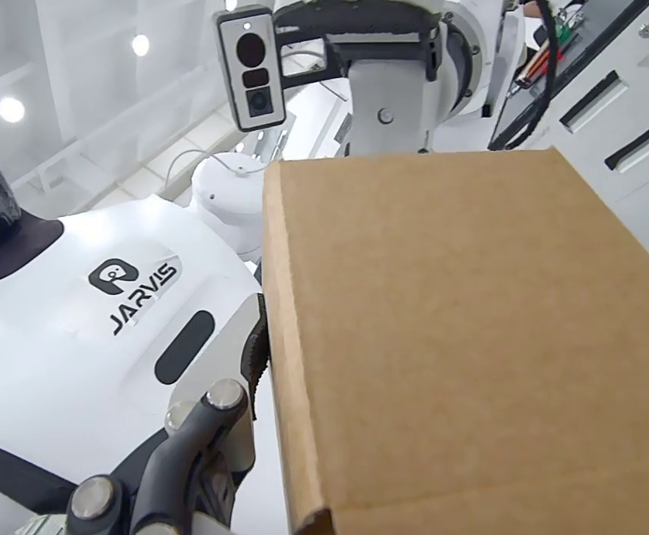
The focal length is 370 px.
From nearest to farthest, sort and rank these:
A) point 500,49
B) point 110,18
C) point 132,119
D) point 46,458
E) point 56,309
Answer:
1. point 46,458
2. point 56,309
3. point 500,49
4. point 110,18
5. point 132,119

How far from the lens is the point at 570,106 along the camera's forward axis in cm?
76.8

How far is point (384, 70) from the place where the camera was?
18.8 cm

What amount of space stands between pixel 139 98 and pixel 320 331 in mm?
5879

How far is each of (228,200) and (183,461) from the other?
0.41m

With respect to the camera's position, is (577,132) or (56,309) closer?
(56,309)

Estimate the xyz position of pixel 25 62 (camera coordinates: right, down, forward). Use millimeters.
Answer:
(-3003, -2066, 3613)

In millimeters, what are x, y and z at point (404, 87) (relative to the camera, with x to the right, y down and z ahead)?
(38, -88, 192)

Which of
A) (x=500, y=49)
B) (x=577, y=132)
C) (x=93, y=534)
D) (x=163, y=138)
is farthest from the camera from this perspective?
(x=163, y=138)

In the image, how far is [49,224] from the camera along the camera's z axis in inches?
13.82

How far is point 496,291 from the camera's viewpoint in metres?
0.08

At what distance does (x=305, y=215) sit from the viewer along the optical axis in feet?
0.29

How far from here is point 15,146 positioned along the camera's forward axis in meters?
3.74

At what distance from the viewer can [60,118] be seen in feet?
13.17

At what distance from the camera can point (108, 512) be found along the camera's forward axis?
0.202ft

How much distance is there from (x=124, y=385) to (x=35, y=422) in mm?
60

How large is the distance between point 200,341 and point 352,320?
10.36 inches

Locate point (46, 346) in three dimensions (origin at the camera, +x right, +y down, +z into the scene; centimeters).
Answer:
(-19.6, 5.5, 24.3)

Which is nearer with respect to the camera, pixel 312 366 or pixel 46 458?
pixel 312 366

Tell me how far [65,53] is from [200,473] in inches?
200.10

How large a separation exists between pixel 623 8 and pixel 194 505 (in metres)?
0.92

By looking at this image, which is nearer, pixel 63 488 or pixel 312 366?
pixel 312 366

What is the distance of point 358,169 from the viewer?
0.10m
